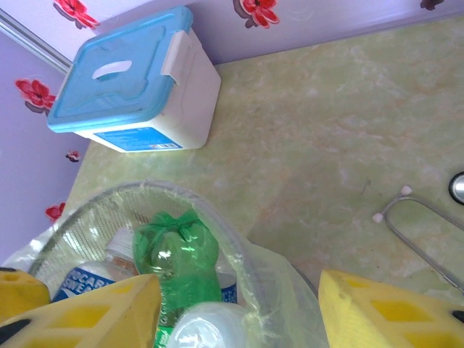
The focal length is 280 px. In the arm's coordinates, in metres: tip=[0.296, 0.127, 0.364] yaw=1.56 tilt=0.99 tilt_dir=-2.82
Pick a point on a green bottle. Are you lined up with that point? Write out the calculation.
Green bottle: at (176, 249)
Where the gripper would land, going straight down: (361, 308)
Offset right in the image ≈ -0.083 m
Offset up in the image ≈ 0.035 m
Image right, in the arm's axes = (cos(yaw), sin(yaw)) = (cos(1.56), sin(1.56)) = (0.011, 1.000)
Image up, in the arm's axes = (-sin(yaw), cos(yaw)) = (-1.000, 0.011)
Move = offset right × image right + offset up × image up = -0.083 × (0.011, 1.000) + 0.035 × (-1.000, 0.011) = (-0.036, -0.083) m
New position = tip + move = (0.296, 0.127) + (-0.036, -0.083) = (0.260, 0.044) m
Distance to move = √((-0.036)² + (-0.083)²) = 0.090 m
Lined up (within 0.02 m)? 0.090 ≥ 0.02, so no
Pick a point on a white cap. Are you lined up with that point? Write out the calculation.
White cap: at (119, 246)
Where the gripper would land, going straight down: (361, 308)
Offset right in the image ≈ -0.144 m
Offset up in the image ≈ 0.045 m
Image right, in the arm's axes = (cos(yaw), sin(yaw)) = (cos(1.56), sin(1.56)) = (0.011, 1.000)
Image up, in the arm's axes = (-sin(yaw), cos(yaw)) = (-1.000, 0.011)
Move = offset right × image right + offset up × image up = -0.144 × (0.011, 1.000) + 0.045 × (-1.000, 0.011) = (-0.047, -0.144) m
New position = tip + move = (0.296, 0.127) + (-0.047, -0.144) = (0.249, -0.017) m
Distance to move = √((-0.047)² + (-0.144)²) = 0.151 m
Lined up (within 0.02 m)? 0.151 ≥ 0.02, so no
